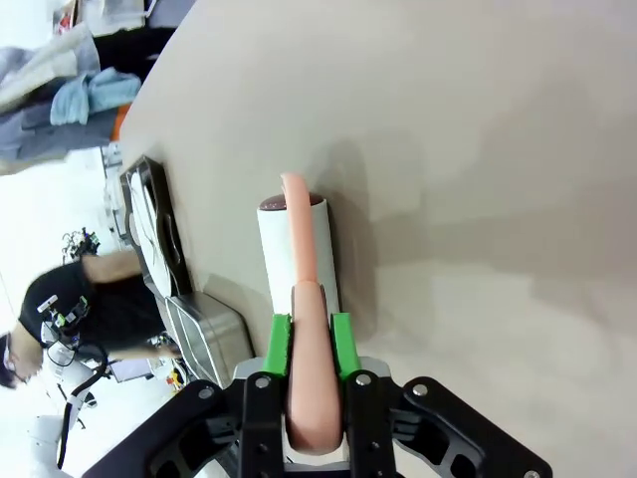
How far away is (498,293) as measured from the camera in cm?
15.7

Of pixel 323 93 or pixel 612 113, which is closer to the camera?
pixel 612 113

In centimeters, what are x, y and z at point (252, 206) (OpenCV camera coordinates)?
(-6.2, -3.5, 32.2)

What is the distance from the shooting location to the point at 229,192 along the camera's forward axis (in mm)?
354

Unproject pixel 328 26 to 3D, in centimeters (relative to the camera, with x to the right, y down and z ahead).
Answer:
(0.5, -13.2, 19.0)

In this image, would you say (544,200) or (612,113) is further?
(544,200)

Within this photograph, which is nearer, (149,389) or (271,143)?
(271,143)

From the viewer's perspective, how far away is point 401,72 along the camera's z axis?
16.4cm

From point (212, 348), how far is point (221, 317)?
4.1 centimetres

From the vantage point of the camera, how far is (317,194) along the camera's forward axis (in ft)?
0.759

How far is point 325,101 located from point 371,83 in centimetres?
4.0

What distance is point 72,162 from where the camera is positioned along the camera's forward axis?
363.8 centimetres

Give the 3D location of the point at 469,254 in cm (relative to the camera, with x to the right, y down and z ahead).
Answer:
(7.2, 0.5, 16.5)

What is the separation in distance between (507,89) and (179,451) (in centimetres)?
17.4

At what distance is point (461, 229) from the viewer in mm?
165

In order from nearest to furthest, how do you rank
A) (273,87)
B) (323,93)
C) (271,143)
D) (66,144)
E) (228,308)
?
(323,93)
(273,87)
(271,143)
(228,308)
(66,144)

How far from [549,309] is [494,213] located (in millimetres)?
51

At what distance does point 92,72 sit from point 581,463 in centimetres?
178.9

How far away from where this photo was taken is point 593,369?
0.122 meters

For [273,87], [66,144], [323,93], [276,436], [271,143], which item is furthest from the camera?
[66,144]

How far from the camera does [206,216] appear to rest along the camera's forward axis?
0.424 meters

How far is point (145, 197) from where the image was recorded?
582mm

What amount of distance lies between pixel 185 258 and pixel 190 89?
0.917ft
